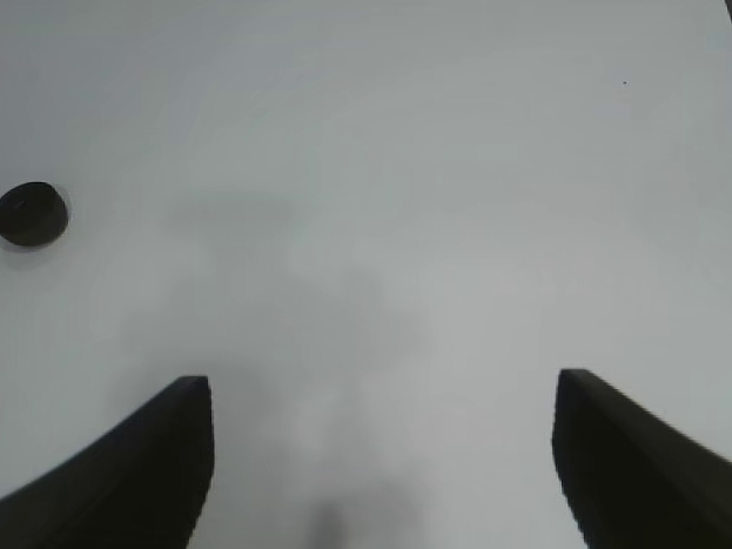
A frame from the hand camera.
If I'm looking through this camera, how far away is the teacup at pixel (29, 215), in centimeters?
39.0cm.
The spot at pixel (366, 528) to the teacup at pixel (29, 215), how far, in centimeters?
28.9cm.
From the viewpoint of this shot, is the spot at pixel (711, 506) under 10cm away? (Y/N)
Y.
how far apart the spot at pixel (248, 249) and the spot at pixel (81, 139)
Report lengths in centimeters.
18.0cm.
Okay, how far behind the spot at pixel (366, 528) does the spot at pixel (286, 302) sit, in centimeters?
6.7cm.
Is the spot at pixel (330, 307) less than 70cm away from where the picture was taken? (Y/N)
Y.
